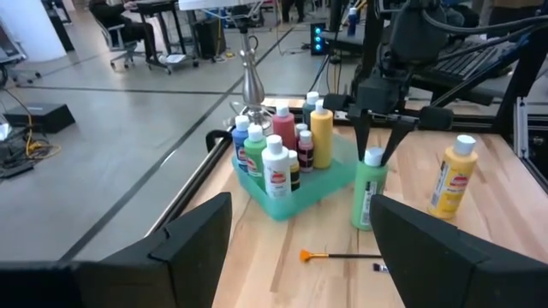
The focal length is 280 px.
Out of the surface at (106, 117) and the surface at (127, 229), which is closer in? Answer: The surface at (127, 229).
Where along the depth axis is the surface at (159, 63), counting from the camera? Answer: 339 cm.
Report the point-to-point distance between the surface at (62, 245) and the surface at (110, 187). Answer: 43 cm.
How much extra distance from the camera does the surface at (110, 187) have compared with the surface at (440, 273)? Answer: 175 cm.
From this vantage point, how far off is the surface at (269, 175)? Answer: 48 cm.
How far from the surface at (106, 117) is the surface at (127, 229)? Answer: 146 cm.
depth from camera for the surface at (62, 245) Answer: 149 cm.
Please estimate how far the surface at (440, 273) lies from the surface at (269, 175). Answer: 42 cm.
